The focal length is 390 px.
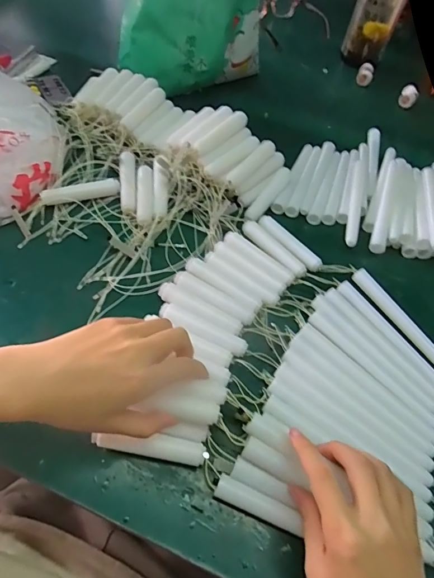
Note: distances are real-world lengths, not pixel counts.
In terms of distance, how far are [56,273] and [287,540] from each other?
1.062ft

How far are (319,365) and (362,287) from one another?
11.6cm

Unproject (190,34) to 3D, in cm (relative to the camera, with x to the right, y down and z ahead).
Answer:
(-3.7, -35.6, 54.3)

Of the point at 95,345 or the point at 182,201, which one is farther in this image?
the point at 182,201

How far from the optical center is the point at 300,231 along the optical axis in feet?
1.585

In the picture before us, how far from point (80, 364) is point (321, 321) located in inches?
9.24

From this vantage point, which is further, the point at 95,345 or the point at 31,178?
the point at 31,178

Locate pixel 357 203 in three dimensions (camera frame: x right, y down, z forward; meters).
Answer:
(0.178, -0.108, 0.491)

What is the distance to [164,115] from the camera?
535 mm

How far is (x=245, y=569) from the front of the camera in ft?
0.906

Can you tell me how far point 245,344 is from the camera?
366 mm

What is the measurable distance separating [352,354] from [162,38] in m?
0.507

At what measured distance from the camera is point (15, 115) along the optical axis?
0.478 meters

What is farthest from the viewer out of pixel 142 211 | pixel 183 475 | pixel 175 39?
pixel 175 39

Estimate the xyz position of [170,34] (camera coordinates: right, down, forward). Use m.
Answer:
(-0.065, -0.359, 0.546)

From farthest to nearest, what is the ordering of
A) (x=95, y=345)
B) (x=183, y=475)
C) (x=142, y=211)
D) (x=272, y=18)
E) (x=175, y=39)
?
(x=272, y=18)
(x=175, y=39)
(x=142, y=211)
(x=183, y=475)
(x=95, y=345)

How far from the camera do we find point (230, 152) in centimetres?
47.7

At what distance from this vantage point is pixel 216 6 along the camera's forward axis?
20.20 inches

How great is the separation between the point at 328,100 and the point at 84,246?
0.501m

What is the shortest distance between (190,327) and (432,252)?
303 millimetres

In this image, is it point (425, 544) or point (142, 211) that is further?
point (142, 211)

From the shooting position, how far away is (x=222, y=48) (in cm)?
55.6

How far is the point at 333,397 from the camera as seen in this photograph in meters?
0.348
